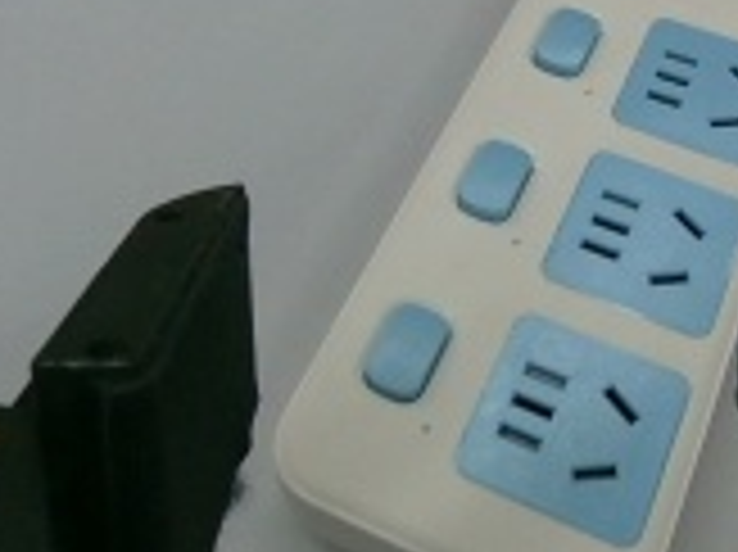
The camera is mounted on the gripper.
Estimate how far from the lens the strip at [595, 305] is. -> The depth is 18.9 cm.
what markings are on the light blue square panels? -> dark narrow slots, some angled
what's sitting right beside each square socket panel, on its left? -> A rounded blue switch is to the left of each socket panel.
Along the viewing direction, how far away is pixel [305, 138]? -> Close to 24.9 cm.
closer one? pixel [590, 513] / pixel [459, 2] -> It's pixel [590, 513].
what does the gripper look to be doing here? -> approaching a power strip, exact action unclear
